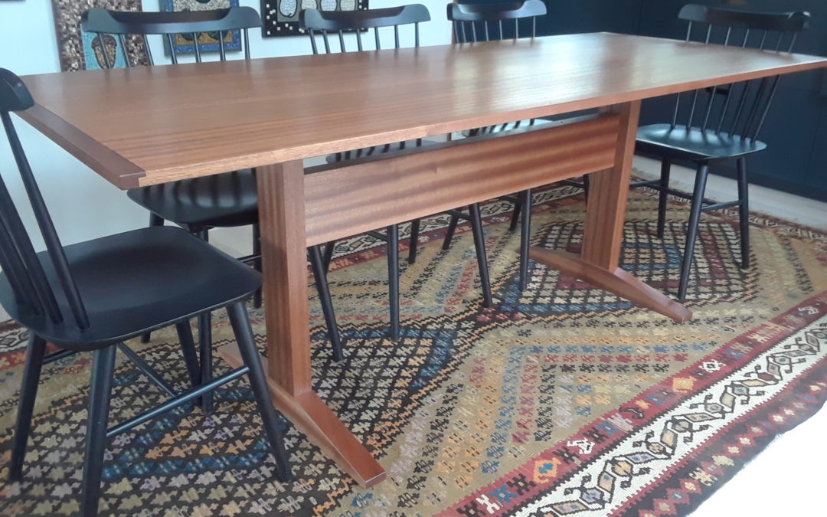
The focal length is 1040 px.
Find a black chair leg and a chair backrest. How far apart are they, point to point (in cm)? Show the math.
Black chair leg: at (205, 340), depth ≈ 235.0 cm
Chair backrest: at (171, 28), depth ≈ 264.7 cm
Difference across the image ≈ 78.5 cm
Depth difference = 264.7 − 235.0 = 29.7 cm
Total distance = √(difference across the image² + depth difference²) = √(78.5² + 29.7²) = 83.9 cm
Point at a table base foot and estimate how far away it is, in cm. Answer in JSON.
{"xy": [318, 427], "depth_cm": 231.0}
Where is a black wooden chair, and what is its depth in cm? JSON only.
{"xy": [207, 189], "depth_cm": 252.9}
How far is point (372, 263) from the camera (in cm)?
326.1
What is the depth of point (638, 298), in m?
3.014
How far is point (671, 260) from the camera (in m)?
3.364
